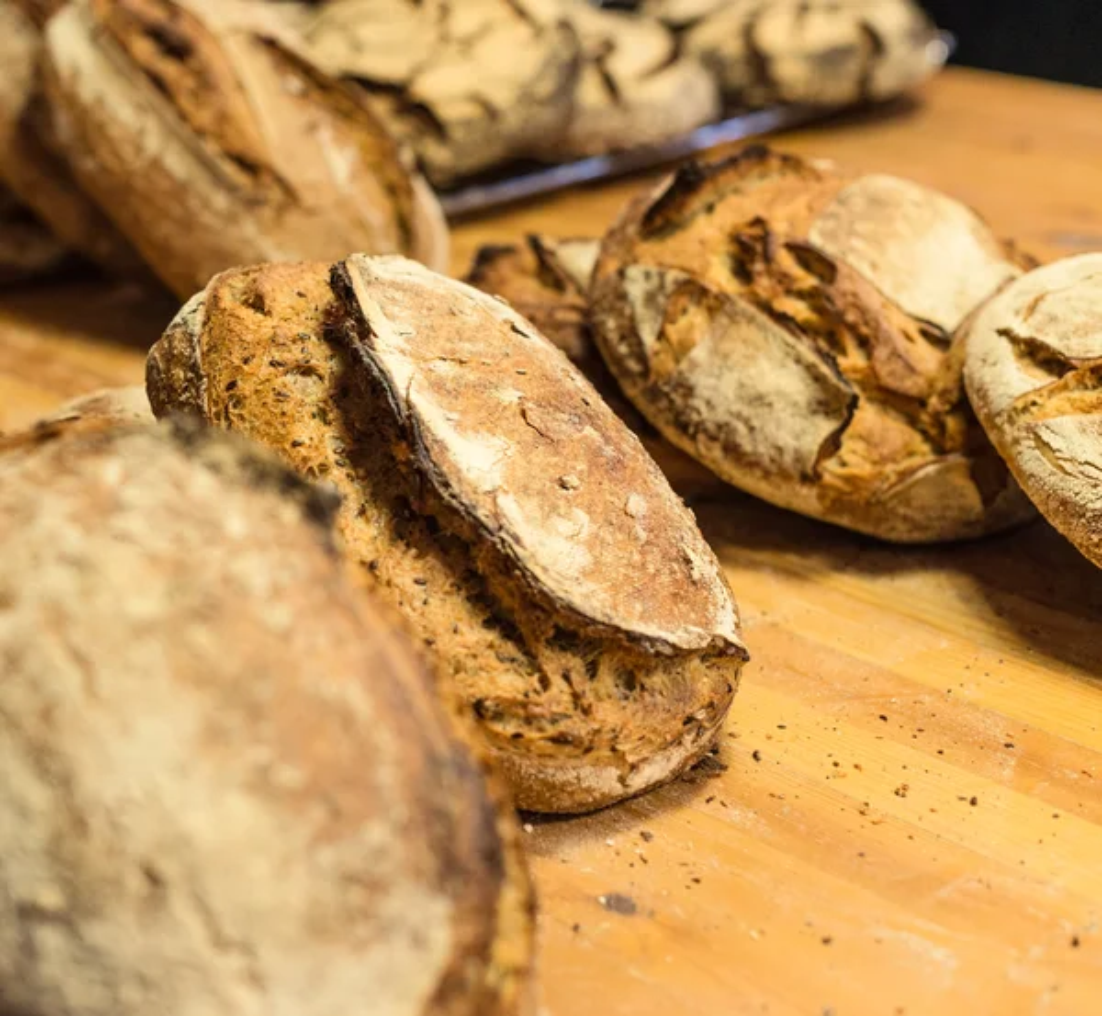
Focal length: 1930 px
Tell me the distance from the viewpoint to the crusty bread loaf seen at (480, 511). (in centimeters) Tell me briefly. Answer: That's 64.4cm.
